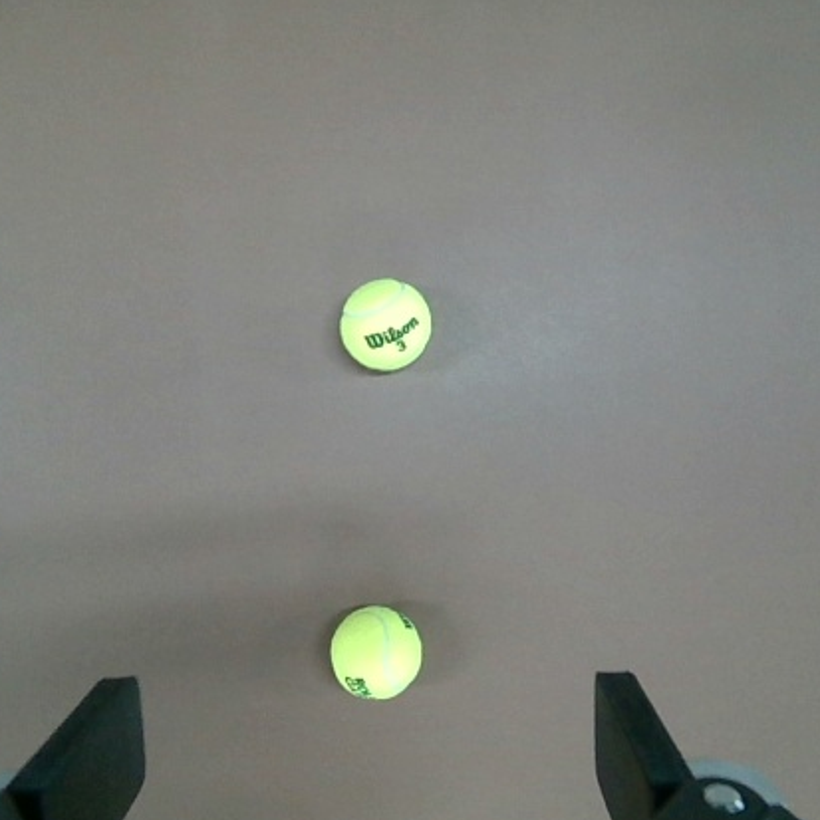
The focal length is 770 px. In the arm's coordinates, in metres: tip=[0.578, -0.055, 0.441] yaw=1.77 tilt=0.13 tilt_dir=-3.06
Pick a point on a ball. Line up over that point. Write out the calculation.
Ball: at (378, 652)
Where the gripper would land: (393, 491)
Gap right in the picture: about -0.012 m
Gap up in the picture: about -0.111 m
Picture right, in the arm's axes = (cos(yaw), sin(yaw)) = (cos(1.77), sin(1.77)) = (-0.198, 0.980)
Picture up, in the arm's axes = (-sin(yaw), cos(yaw)) = (-0.980, -0.198)
Move = gap right * picture right + gap up * picture up = -0.012 * (-0.198, 0.980) + (-0.111) * (-0.980, -0.198) = (0.111, 0.010) m
New position = tip + move = (0.578, -0.055) + (0.111, 0.010) = (0.689, -0.045) m
Distance to move = sqrt(0.111^2 + 0.010^2) = 0.111 m
Lined up before the move (within 0.02 m)? 0.111 >= 0.02, so no
